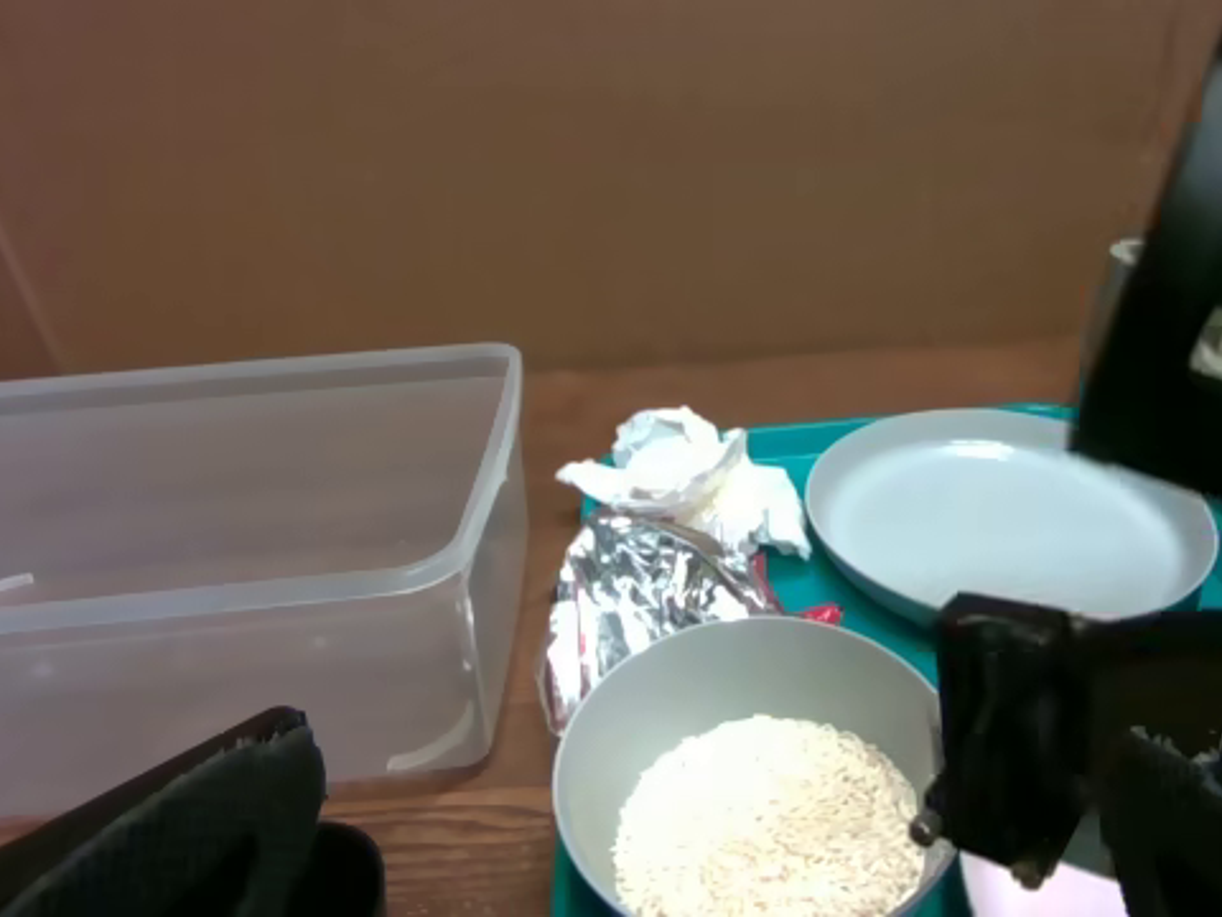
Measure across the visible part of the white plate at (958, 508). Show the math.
Real size ~ 18.7 cm
Edges: (811, 520), (1208, 509)
Apparent size = sqrt((1208 - 811)**2 + (520 - 509)**2) = 397 px
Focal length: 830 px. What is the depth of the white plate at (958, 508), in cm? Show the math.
Depth = focal length * real size / apparent size = 830 * 18.7 / 397 = 39.1 cm
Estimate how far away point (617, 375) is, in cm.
60.7
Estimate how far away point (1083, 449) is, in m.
0.101
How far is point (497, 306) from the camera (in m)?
0.605
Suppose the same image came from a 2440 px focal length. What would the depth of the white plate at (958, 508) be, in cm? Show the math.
Depth = focal length * real size / apparent size = 2440 * 18.7 / 397 = 114.9 cm
